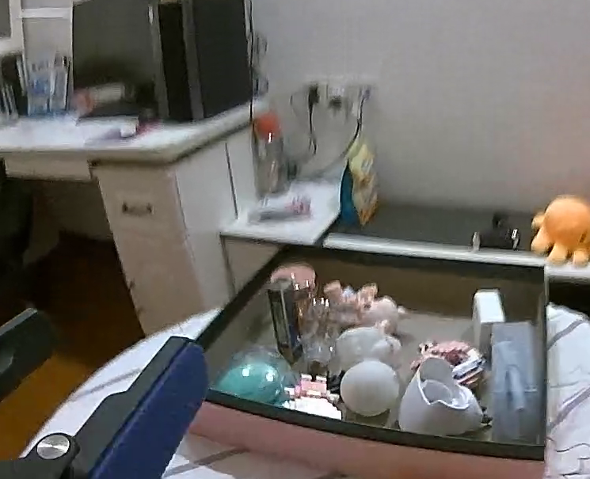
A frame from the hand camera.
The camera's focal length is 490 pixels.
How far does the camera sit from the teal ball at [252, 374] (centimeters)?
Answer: About 39.0 centimeters.
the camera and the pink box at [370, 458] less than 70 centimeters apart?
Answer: Yes
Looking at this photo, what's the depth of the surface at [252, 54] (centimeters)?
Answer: Maybe 154.6 centimeters.
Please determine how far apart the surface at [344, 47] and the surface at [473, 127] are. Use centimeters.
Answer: It comes to 46.4 centimeters.
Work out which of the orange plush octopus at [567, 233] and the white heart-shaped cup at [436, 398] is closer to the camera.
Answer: The white heart-shaped cup, by the look of it.
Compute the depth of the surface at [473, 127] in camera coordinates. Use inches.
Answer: Somewhere near 52.7 inches.
